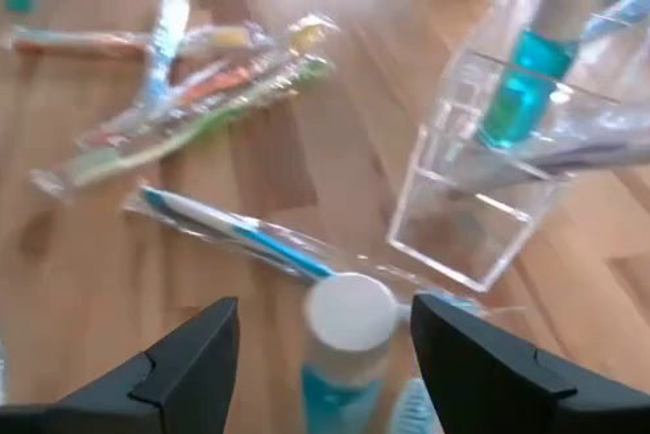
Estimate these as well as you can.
Q: Between the white cap seen at (554, 21) and the image centre, which has the larger pixel x-coordinate, the centre or the object?
A: the object
Q: Were the photo reflected across its horizontal midline, where would the white cap seen at (554, 21) end up, left or right?
A: right
Q: If a grasp were aimed at the exact centre of this view, on which side of the gripper would the small blue bottle seen at (545, 52) be, right or left?
A: right
